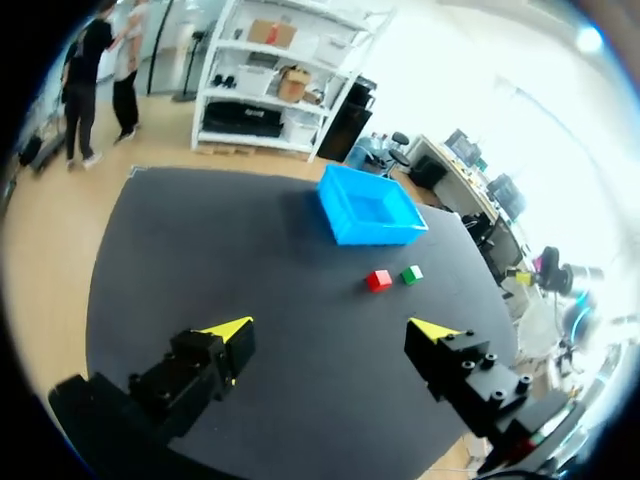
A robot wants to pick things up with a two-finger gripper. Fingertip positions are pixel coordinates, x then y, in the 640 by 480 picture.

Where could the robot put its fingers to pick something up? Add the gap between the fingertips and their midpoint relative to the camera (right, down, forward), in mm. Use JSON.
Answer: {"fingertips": [[362, 287], [392, 285]], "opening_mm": 75, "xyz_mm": [89, 77, 371]}

